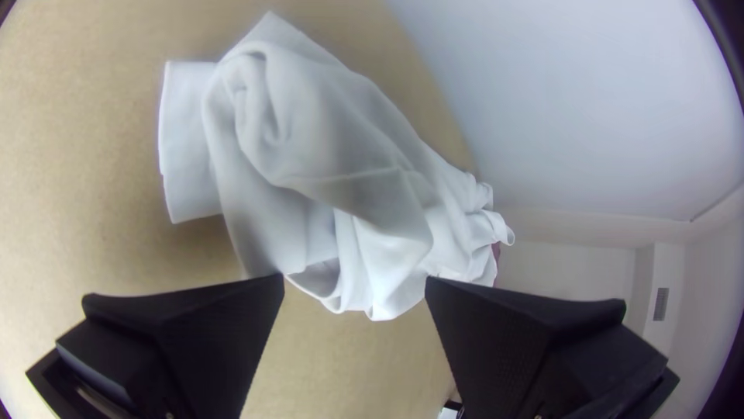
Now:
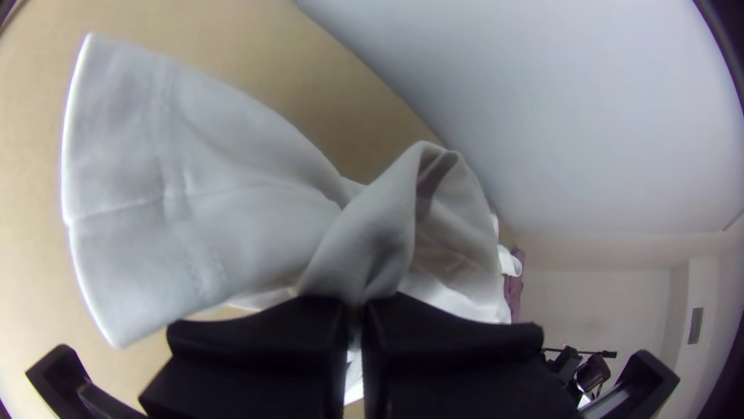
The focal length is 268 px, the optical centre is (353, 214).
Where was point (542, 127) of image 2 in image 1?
[533, 110]
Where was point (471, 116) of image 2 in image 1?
[471, 93]
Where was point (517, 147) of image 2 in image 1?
[506, 125]
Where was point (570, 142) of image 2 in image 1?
[555, 125]
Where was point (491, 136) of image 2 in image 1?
[485, 113]
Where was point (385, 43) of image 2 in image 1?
[408, 20]
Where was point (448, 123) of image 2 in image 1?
[448, 98]
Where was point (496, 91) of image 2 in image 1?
[499, 75]
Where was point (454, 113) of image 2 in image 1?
[455, 90]
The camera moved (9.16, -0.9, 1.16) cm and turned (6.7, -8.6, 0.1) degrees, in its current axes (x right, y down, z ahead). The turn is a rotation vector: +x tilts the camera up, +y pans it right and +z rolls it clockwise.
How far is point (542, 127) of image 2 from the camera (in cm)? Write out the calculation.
Same point in image 1: (533, 110)
Lens distortion: too large to triangulate
Estimated depth: about 40.5 cm
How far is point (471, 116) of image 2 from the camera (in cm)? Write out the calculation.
Same point in image 1: (471, 93)
Lens distortion: too large to triangulate
Estimated depth: about 45.6 cm
